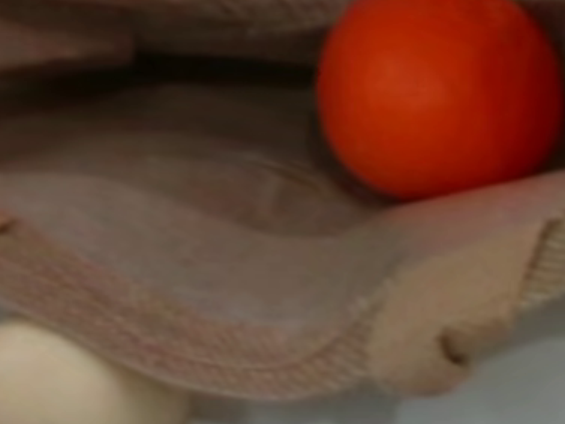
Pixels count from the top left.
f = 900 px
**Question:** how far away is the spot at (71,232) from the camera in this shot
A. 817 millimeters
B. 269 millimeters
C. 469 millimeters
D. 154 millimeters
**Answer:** B

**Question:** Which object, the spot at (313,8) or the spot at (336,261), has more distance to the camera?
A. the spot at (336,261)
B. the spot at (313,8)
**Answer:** B

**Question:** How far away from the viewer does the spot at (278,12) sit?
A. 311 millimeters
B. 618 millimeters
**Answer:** A

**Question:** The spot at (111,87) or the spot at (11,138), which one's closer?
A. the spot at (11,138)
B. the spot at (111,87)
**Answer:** A

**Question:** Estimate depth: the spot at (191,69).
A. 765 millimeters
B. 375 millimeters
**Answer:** B

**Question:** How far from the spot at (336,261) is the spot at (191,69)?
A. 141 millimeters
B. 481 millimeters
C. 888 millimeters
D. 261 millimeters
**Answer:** A

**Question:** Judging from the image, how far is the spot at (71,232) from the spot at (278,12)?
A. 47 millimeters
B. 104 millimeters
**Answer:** B

